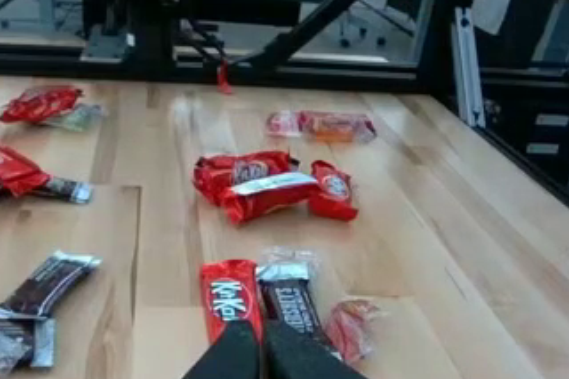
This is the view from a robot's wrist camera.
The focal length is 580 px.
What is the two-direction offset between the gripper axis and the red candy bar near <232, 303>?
right 0.3 centimeters; down 8.6 centimeters

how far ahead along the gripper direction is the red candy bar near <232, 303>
about 19.6 centimeters

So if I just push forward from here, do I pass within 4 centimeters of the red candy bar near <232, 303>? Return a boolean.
false

